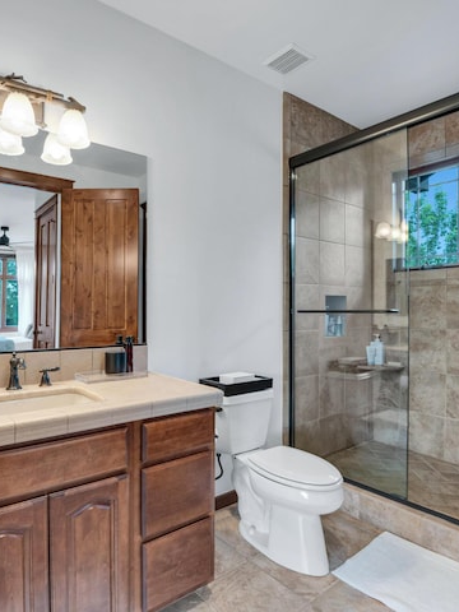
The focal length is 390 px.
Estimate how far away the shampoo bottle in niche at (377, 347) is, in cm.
267.6
